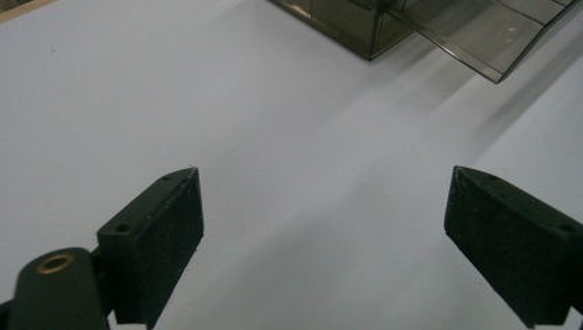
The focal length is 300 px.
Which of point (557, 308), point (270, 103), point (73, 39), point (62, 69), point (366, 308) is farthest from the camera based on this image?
point (73, 39)

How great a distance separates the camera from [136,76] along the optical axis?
21.4cm

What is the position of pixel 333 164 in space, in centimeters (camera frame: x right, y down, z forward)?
(2.2, 0.0, 16.1)

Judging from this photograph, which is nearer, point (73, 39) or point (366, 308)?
point (366, 308)

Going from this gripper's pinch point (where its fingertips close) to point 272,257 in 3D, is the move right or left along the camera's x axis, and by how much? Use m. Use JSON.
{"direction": "left", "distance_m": 0.018}

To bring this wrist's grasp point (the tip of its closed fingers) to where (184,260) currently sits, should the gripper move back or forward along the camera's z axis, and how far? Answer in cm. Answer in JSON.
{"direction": "back", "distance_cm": 2.8}

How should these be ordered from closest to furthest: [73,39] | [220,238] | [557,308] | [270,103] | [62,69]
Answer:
[557,308] → [220,238] → [270,103] → [62,69] → [73,39]

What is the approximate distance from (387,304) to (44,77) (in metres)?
0.28

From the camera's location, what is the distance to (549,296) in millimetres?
64

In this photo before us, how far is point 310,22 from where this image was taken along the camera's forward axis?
0.736ft

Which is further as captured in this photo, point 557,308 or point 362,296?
point 362,296

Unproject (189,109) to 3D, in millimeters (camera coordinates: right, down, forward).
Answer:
(-66, -36, 192)

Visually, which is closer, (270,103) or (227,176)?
(227,176)

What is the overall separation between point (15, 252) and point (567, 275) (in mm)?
216

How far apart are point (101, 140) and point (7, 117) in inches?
3.15

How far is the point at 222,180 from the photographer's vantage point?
16.2 centimetres

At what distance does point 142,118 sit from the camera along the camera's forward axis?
0.628ft

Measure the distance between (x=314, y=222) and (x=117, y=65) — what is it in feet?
0.63

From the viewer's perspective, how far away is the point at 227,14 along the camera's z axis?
0.806 feet

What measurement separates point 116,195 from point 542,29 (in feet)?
0.70

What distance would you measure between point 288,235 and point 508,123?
0.14m

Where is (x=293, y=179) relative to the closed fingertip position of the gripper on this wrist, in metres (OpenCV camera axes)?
(-0.009, 0.000, 0.045)

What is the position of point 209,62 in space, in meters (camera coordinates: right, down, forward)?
(-0.059, -0.074, 0.215)

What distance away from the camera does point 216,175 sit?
6.46 inches

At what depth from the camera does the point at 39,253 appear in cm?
14.8

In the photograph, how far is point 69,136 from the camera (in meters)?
0.19

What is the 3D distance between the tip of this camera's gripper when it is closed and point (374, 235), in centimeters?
4.6
